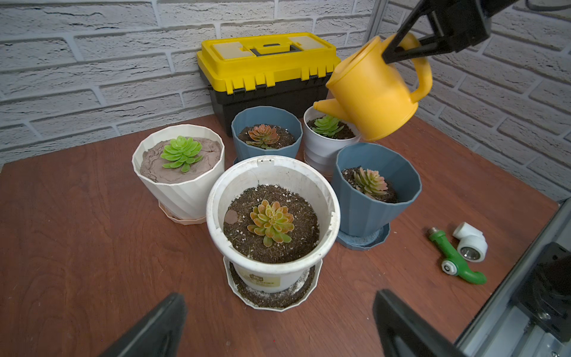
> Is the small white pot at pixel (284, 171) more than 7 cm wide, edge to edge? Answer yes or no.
yes
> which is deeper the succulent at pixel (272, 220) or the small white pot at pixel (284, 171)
small white pot
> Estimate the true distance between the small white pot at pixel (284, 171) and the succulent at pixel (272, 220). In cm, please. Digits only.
8.1
